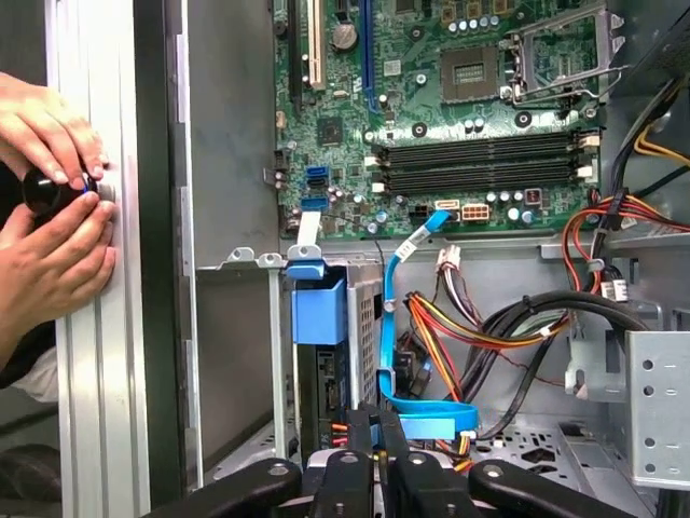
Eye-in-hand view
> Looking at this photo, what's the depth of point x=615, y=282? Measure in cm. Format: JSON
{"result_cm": 25.9}
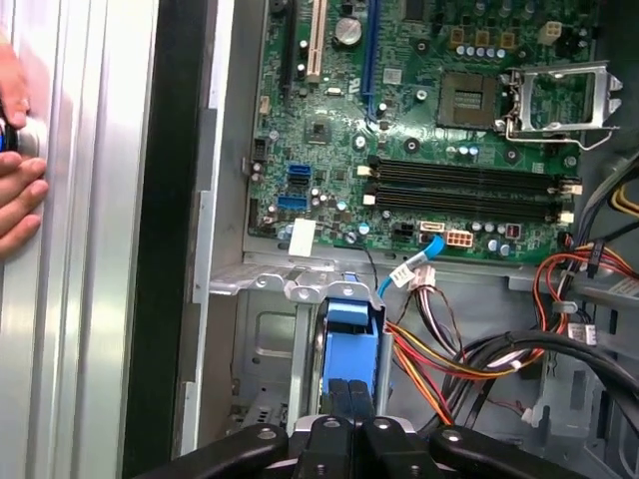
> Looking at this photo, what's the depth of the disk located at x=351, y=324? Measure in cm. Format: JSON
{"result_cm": 16.6}
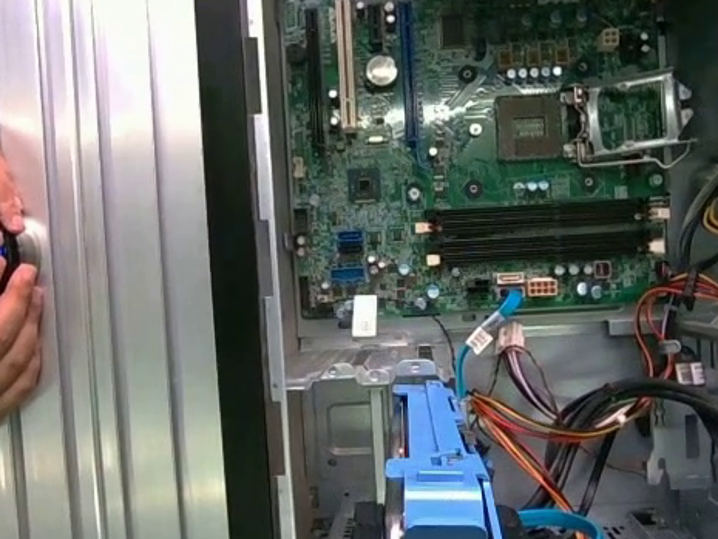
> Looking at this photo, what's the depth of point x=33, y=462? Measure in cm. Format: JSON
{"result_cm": 44.4}
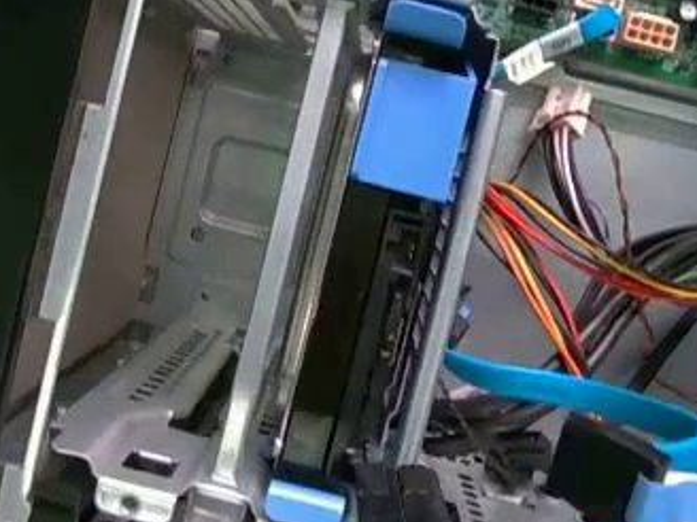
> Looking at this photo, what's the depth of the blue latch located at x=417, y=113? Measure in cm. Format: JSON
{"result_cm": 17.3}
